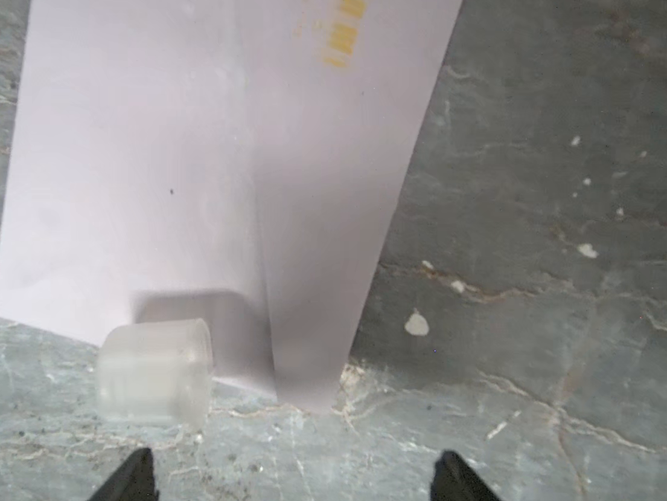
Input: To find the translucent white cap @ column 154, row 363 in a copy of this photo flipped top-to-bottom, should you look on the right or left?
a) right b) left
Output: b)
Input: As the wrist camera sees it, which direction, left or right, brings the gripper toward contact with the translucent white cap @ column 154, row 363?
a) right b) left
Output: b)
